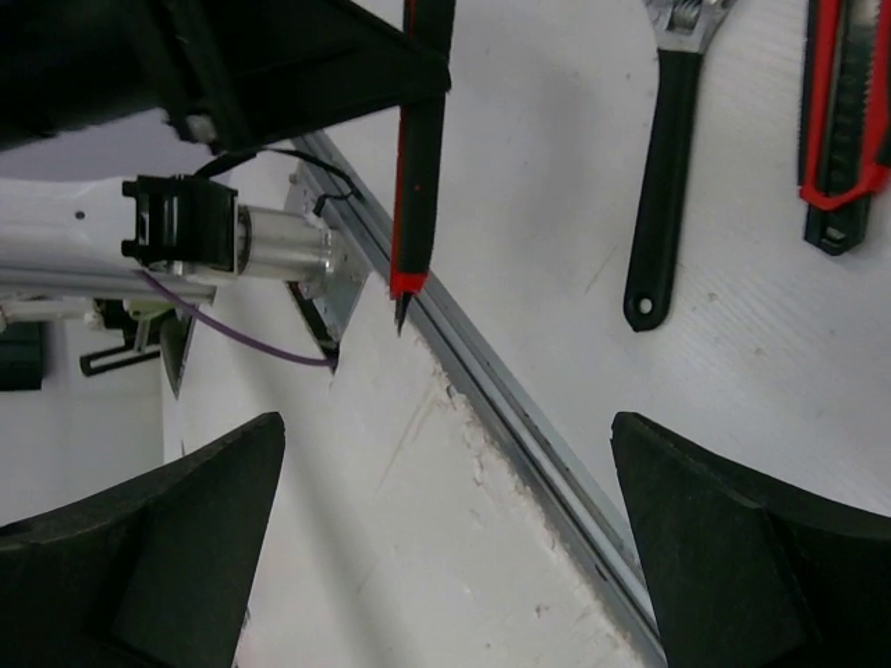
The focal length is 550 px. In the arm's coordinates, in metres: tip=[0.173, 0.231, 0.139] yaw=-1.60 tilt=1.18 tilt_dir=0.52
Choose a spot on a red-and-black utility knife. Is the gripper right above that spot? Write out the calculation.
Red-and-black utility knife: at (428, 20)
Going straight down, the gripper lands at: (715, 402)
Error right in the image ~ -0.036 m
Error up in the image ~ 0.143 m
Image right, in the arm's axes = (cos(yaw), sin(yaw)) = (cos(-1.60), sin(-1.60)) = (-0.029, -1.000)
Image up, in the arm's axes = (-sin(yaw), cos(yaw)) = (1.000, -0.029)
Move = error right * image right + error up * image up = -0.036 * (-0.029, -1.000) + 0.143 * (1.000, -0.029) = (0.144, 0.032) m
Goal = tip + move = (0.173, 0.231) + (0.144, 0.032) = (0.317, 0.263) m
Length of the move = sqrt(0.144**2 + 0.032**2) = 0.148 m
Lined up (within 0.02 m)? 0.148 >= 0.02, so no
